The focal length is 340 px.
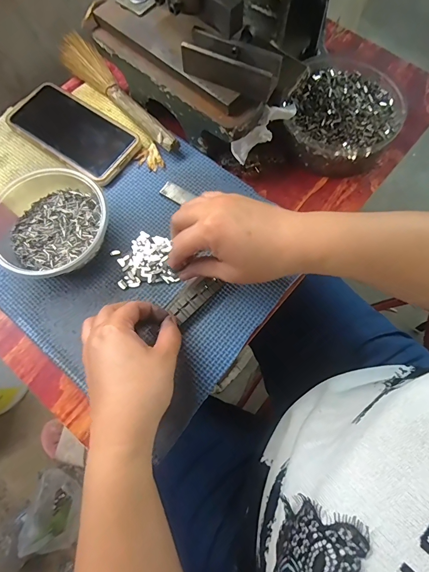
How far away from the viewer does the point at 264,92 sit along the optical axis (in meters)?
0.319

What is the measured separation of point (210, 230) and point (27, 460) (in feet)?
3.211

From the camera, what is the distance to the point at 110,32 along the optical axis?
0.372 meters

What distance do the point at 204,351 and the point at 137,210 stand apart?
0.174 m

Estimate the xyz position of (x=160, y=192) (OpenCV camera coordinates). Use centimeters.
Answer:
(-6.1, -10.5, 38.1)

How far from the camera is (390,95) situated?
15.64 inches

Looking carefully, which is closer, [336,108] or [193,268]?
[193,268]

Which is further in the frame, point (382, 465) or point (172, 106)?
point (172, 106)

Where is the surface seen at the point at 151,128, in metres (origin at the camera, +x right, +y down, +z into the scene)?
(-0.072, -0.182, 0.393)

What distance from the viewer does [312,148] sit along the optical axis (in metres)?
0.373

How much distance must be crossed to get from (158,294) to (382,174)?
0.298m

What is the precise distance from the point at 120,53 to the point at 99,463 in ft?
1.304

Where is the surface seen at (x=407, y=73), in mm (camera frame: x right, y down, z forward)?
(255, -280, 451)

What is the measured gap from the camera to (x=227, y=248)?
0.266 m

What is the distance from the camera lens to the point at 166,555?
247 millimetres

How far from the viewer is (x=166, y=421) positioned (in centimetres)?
31.1

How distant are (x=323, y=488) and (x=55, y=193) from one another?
0.360 meters

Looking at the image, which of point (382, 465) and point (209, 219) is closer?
point (382, 465)

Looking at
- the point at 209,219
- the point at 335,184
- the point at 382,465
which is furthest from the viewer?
the point at 335,184

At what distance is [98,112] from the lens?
414mm

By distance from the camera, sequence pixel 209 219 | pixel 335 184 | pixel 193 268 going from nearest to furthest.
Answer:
pixel 209 219, pixel 193 268, pixel 335 184

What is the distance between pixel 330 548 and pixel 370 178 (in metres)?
0.369

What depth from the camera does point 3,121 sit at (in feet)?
1.366
